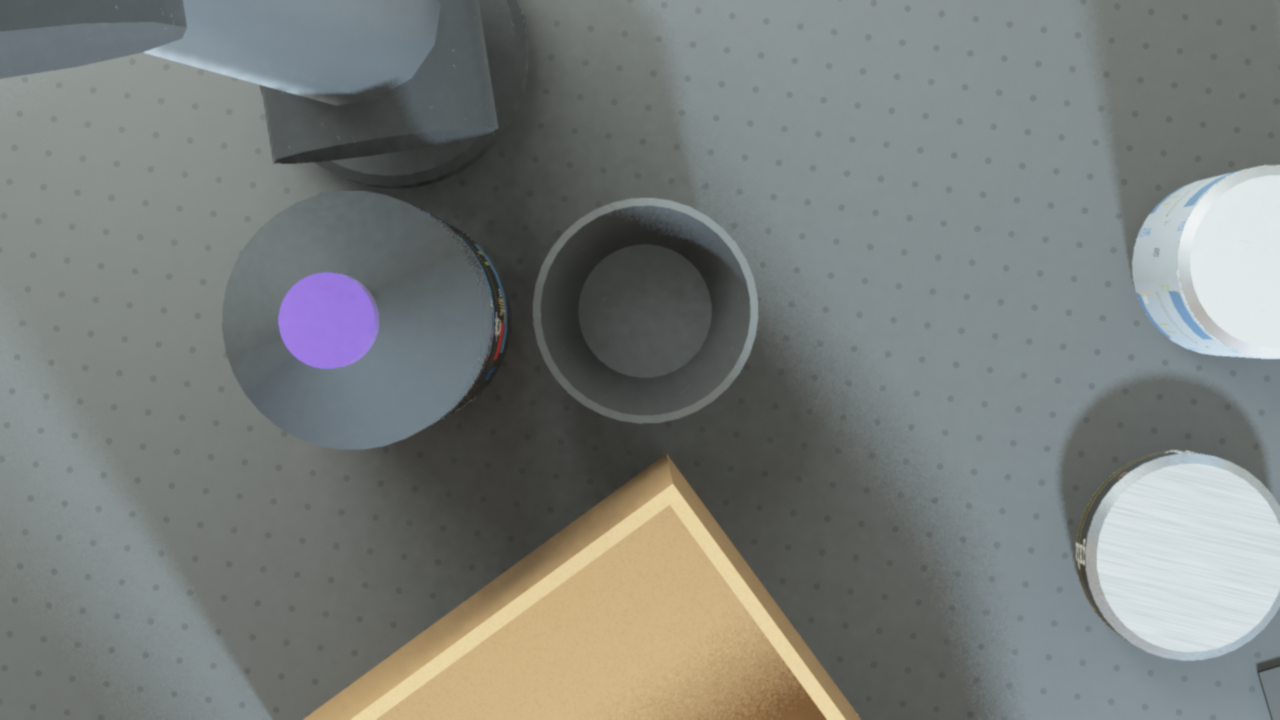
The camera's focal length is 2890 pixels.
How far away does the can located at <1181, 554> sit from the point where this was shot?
1.18m
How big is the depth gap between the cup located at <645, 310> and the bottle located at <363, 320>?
0.31m
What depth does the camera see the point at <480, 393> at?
1.20m
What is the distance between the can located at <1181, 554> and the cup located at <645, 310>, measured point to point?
0.24m
